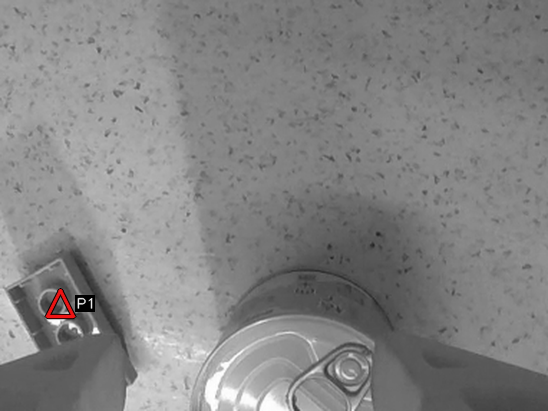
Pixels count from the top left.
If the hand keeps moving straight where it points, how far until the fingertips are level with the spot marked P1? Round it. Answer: 13 cm.
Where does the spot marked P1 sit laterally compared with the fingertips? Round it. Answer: Roughly 8 cm to the left.
